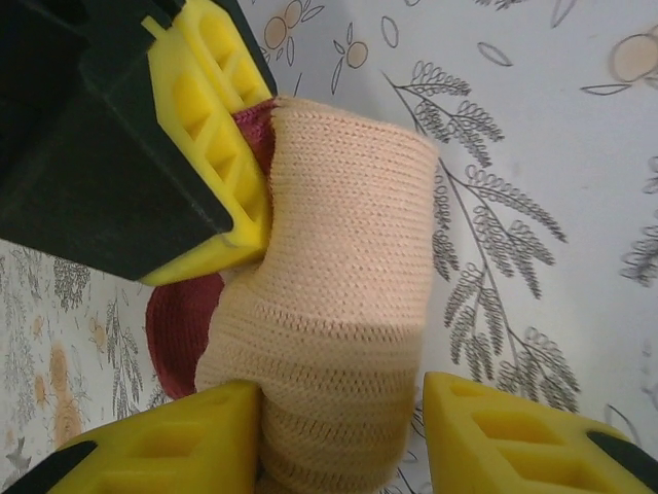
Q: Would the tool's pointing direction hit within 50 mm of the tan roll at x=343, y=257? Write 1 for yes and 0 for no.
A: 1
